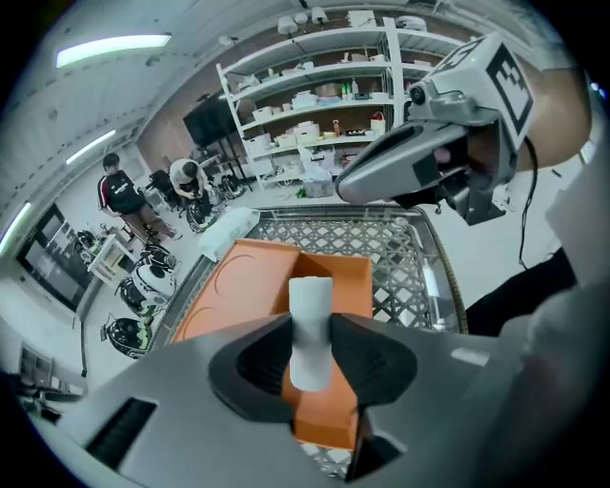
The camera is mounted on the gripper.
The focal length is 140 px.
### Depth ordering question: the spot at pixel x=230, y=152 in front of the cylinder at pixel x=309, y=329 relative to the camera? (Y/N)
N

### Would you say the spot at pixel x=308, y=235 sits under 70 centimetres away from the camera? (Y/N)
Y

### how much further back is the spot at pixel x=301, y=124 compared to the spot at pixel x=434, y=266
125.1 centimetres

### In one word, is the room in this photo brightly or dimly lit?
Brightly

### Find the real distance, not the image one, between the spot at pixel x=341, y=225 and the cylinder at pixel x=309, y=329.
32.5 centimetres

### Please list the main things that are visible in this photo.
Gripper, white cylinder, orange box, metal basket, shelves, people, ceiling lights

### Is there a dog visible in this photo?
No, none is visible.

